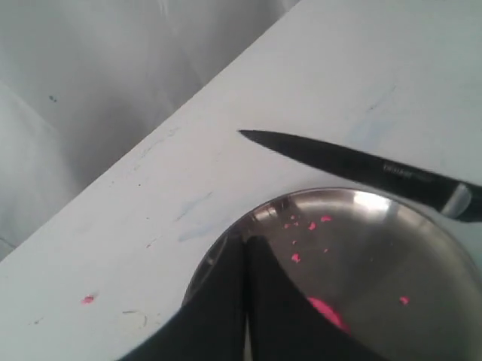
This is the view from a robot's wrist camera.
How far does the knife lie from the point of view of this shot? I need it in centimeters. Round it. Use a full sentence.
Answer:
Measured from the camera, the knife is 35 centimeters away.
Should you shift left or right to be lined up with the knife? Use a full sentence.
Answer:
For alignment with the knife, the direction of travel is right.
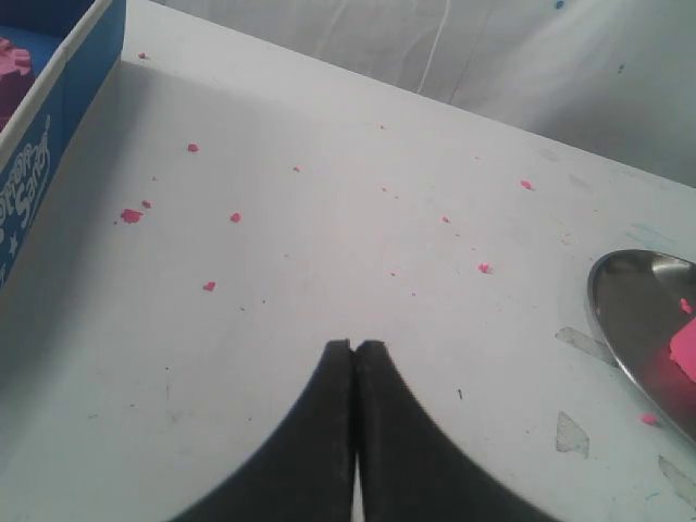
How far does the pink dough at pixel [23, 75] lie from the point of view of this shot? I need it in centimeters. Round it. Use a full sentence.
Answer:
Measured from the camera, the pink dough at pixel [23, 75] is 39 centimeters away.
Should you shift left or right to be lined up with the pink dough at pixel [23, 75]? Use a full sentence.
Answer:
For alignment with the pink dough at pixel [23, 75], the direction of travel is left.
